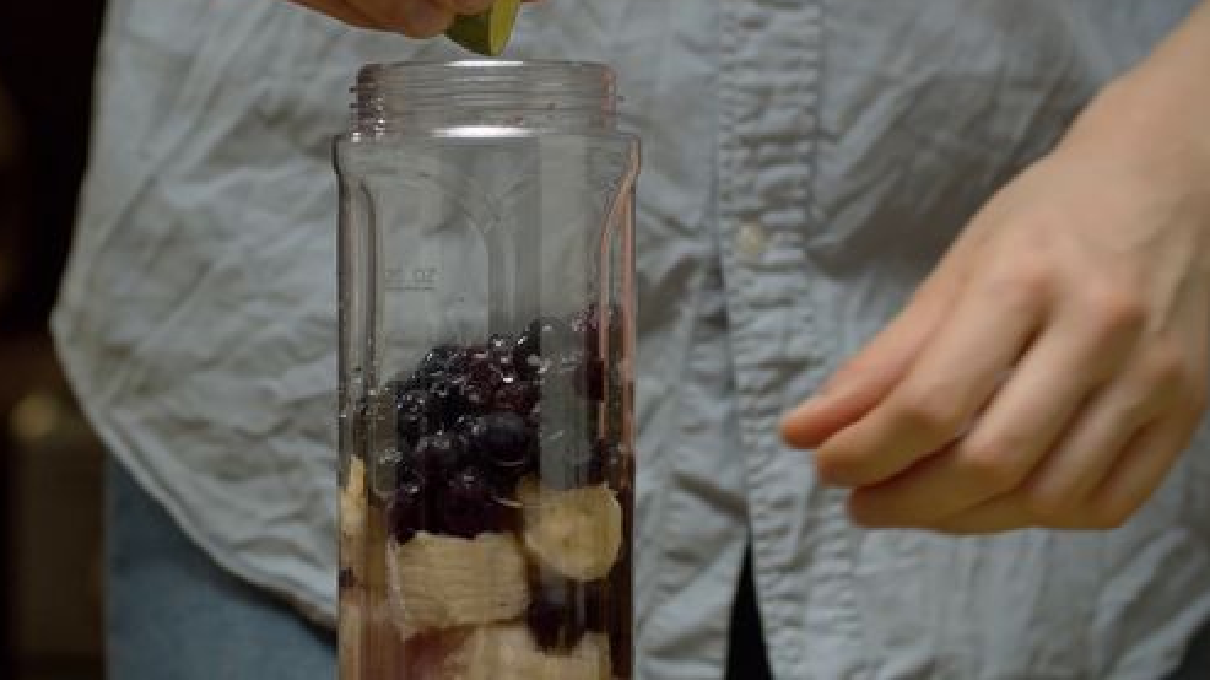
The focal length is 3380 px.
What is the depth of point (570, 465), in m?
0.845
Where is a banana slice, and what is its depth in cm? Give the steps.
Pixel: (455, 580)
Endpoints: (391, 585), (526, 575)
Apparent size = sqrt((526 - 391)^2 + (585 - 575)^2) = 135 px
Physical size: about 3.3 cm
Distance = focal length * physical size / apparent size = 3380 * 3.3 / 135 = 82.6 cm
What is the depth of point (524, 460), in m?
0.837
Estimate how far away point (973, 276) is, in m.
0.985
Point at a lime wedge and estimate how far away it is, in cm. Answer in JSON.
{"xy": [501, 8], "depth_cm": 86.3}
